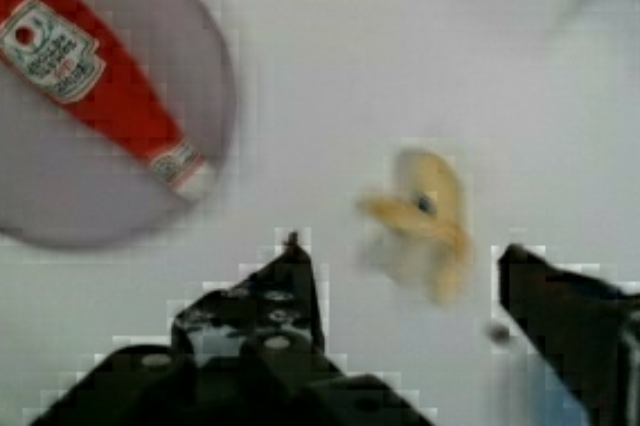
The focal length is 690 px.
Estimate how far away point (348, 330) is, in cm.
56.6
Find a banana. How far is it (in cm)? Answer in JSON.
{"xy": [422, 228], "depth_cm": 57.1}
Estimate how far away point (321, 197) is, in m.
0.564
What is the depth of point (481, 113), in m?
0.568
